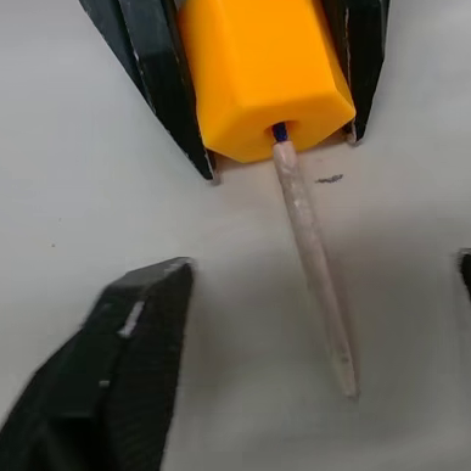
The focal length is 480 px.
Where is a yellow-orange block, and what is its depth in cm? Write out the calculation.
Location: (261, 54)
Edges: (191, 72), (330, 38)
Apparent size = √((330 - 191)² + (72 - 38)²) = 143 px
Actual size ≈ 2.7 cm
Distance = focal length · actual size / apparent size = 480 · 2.7 / 143 = 9.1 cm
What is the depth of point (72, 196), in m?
0.105
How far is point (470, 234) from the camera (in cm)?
10.4
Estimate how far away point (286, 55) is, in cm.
8.5
